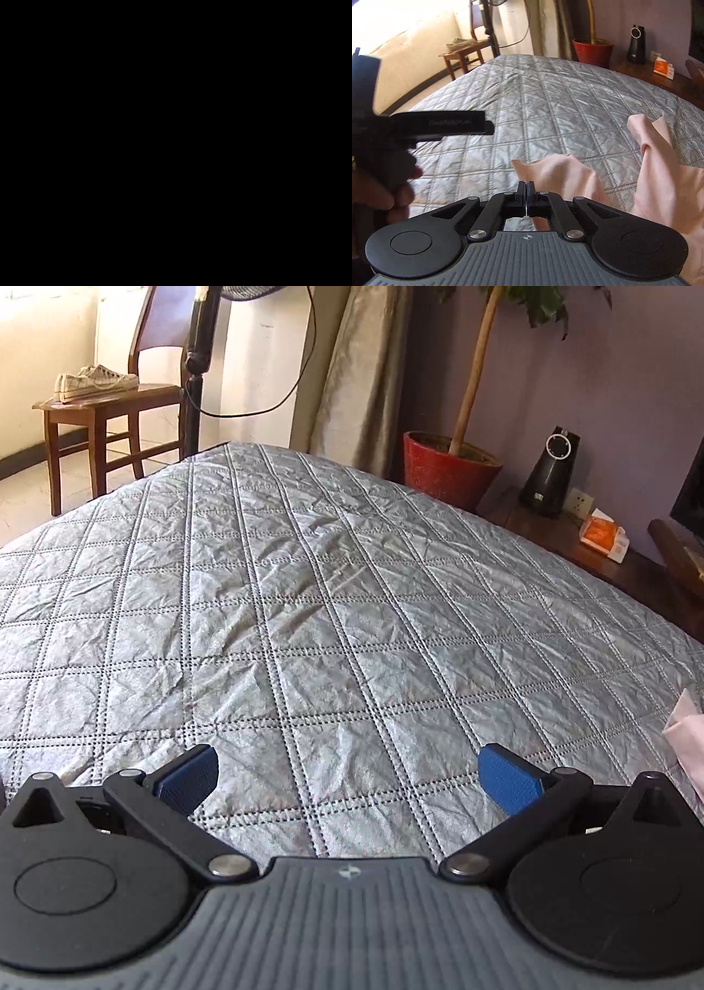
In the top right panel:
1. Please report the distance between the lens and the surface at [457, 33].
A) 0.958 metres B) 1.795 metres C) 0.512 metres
B
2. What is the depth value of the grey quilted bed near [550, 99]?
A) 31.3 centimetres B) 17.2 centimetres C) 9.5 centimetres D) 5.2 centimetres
A
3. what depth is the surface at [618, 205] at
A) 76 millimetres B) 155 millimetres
B
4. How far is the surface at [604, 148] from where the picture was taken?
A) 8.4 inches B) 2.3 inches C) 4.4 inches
A
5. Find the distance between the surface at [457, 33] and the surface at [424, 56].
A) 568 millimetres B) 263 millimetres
A
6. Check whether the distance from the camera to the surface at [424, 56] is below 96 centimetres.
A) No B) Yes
A
